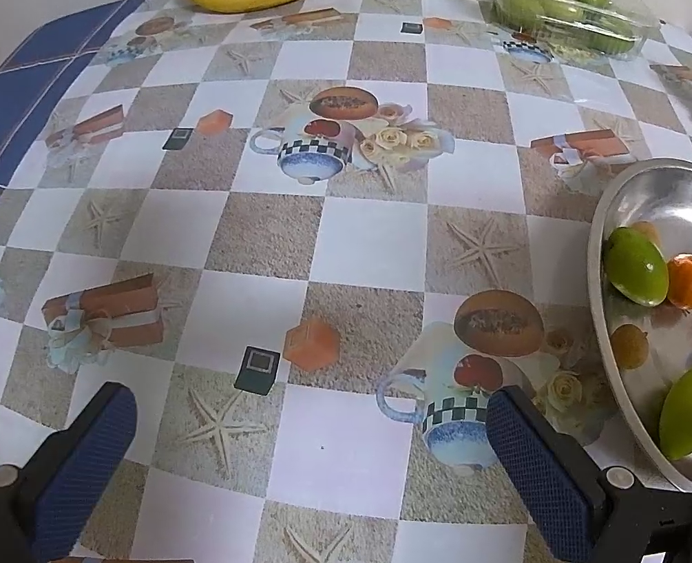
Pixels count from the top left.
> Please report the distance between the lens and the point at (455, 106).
30.5 centimeters
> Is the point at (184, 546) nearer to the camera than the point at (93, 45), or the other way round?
the point at (184, 546)
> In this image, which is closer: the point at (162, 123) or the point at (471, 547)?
the point at (471, 547)
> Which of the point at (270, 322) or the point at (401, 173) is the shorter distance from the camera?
the point at (270, 322)
